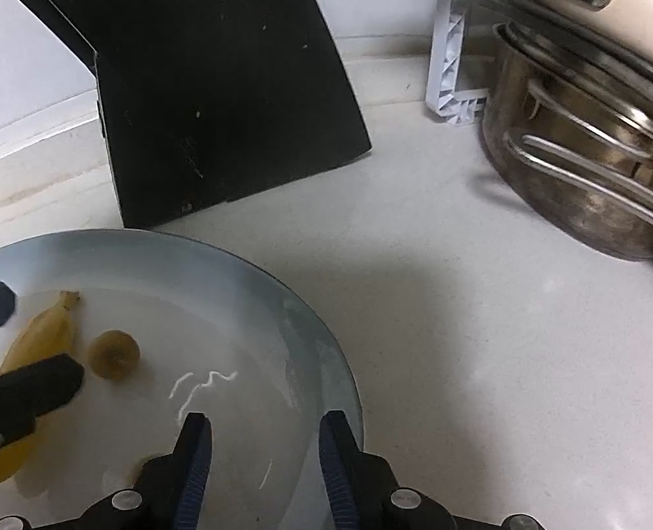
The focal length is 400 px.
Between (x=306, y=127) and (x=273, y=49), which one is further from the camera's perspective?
(x=306, y=127)

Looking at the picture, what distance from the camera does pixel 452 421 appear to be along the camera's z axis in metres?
0.161

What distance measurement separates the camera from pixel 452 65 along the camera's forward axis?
28.1cm

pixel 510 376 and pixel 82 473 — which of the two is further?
pixel 510 376

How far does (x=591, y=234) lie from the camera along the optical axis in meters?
0.233

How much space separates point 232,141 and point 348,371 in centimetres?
14.7

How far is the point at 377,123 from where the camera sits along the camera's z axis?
32.7 cm

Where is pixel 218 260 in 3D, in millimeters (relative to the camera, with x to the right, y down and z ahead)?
(-50, -3, 185)

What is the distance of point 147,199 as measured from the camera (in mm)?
218

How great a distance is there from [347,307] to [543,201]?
16.3 centimetres

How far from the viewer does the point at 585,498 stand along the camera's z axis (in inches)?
5.27

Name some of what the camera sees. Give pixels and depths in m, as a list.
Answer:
- small brown fruit [114,353]: 0.152 m
- pale plate [311,339]: 0.158 m
- worktop [488,358]: 0.182 m
- black knife block [206,64]: 0.178 m

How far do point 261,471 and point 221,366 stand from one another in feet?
0.168

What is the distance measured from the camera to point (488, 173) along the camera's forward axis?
28.7 cm

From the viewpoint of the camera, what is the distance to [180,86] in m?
0.180

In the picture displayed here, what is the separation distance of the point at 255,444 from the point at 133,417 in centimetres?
5.5

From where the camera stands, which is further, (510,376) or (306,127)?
(306,127)

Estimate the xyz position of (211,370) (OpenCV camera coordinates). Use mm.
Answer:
(-50, 46, 167)
